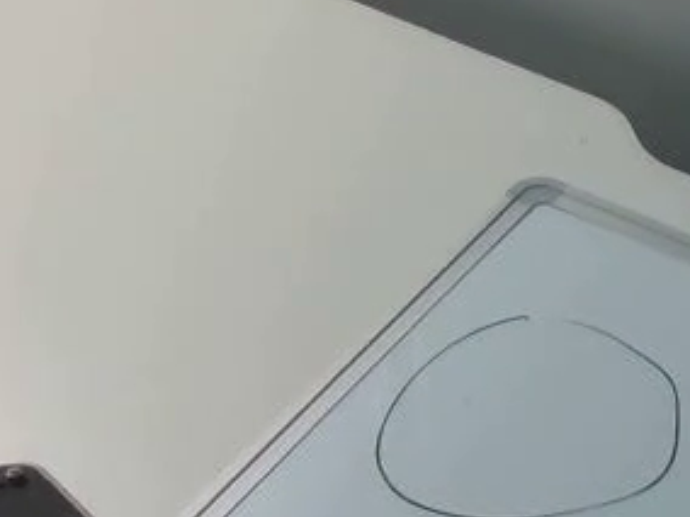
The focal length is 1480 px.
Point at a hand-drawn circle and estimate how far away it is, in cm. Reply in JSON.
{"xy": [535, 416], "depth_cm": 66.1}
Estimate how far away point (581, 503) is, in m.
0.63
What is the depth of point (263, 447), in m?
0.66
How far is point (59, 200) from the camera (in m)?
0.79
